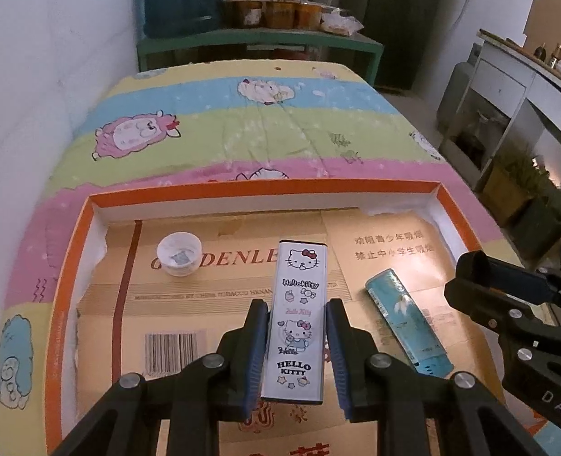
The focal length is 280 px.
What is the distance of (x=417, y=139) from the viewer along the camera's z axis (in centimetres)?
34.6

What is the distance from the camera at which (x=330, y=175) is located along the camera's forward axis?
0.264m

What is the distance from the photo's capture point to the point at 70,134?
0.306m

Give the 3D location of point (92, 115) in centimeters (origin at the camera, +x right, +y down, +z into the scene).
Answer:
(-29.5, -17.5, 33.8)

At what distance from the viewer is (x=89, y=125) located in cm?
31.5

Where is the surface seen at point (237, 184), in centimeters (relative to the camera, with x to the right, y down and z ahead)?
(-3.1, -3.1, 20.0)

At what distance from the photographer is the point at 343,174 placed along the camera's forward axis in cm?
26.7

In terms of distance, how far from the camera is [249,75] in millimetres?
436

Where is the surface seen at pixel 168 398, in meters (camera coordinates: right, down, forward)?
(-0.033, 0.049, 0.065)

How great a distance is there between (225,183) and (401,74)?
7.223 feet

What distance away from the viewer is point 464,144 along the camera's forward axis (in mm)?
1211

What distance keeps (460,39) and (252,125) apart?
2082 millimetres

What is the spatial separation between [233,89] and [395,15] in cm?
180.2

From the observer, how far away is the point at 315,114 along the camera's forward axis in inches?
13.83

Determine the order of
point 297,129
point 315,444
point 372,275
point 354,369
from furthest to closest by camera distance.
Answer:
point 297,129
point 372,275
point 315,444
point 354,369

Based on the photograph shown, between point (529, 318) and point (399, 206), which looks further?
point (399, 206)

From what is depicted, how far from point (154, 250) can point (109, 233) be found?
0.156 feet

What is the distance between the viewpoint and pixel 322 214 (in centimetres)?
22.5

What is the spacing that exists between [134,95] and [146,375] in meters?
0.424

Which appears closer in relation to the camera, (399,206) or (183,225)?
(183,225)

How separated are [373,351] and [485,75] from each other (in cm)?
144.5

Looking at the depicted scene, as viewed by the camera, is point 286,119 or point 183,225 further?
point 286,119

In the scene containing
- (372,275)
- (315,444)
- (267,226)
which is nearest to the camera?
(315,444)
